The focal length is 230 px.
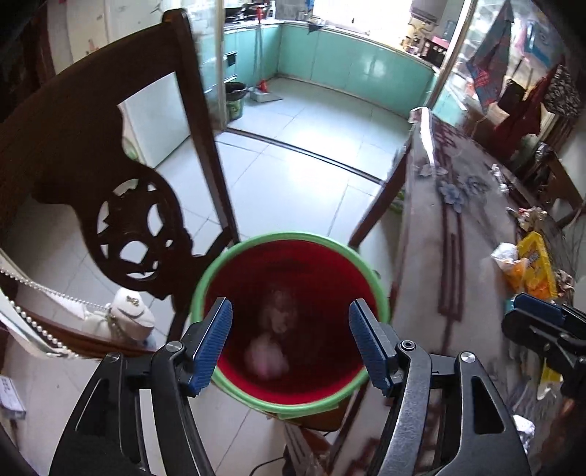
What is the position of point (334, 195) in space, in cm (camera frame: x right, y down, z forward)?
(26.1, -26.3, 126.5)

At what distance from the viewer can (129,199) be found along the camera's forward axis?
9.01 inches

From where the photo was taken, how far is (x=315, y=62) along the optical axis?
1.910m

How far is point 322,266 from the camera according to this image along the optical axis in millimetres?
355

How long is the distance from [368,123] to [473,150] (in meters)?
1.625

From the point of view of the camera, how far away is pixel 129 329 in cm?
26.9

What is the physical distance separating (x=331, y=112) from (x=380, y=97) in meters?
0.796

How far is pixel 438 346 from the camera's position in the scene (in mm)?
177

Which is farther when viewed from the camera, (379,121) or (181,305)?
(379,121)

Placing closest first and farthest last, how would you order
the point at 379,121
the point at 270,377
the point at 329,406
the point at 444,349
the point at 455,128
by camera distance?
the point at 444,349, the point at 329,406, the point at 270,377, the point at 455,128, the point at 379,121

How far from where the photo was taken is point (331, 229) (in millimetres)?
1149

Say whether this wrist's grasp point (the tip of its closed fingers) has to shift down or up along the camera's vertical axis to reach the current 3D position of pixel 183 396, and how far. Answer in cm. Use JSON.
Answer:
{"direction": "down", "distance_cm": 1.7}

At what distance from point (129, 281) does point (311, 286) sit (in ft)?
1.024

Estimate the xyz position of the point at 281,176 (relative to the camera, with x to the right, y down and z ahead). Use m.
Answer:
(-0.043, -0.379, 1.293)

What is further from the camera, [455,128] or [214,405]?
[214,405]

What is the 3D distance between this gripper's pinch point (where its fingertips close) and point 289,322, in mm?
312

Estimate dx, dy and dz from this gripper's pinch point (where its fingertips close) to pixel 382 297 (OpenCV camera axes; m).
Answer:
(0.121, 0.038, 0.136)

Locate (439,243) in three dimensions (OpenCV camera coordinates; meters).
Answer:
(0.193, 0.004, 0.242)

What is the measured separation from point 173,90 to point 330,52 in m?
1.741

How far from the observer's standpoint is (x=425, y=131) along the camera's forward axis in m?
0.414

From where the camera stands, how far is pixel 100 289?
0.816 metres

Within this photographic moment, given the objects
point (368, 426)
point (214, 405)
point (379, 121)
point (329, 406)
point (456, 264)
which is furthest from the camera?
point (379, 121)

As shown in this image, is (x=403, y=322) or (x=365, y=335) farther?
(x=403, y=322)

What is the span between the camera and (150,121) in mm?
1021

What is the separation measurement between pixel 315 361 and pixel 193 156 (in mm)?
1416

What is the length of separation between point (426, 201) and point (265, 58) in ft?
7.799

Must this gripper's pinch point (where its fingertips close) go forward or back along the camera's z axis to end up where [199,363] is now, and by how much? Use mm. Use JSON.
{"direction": "back", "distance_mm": 58}
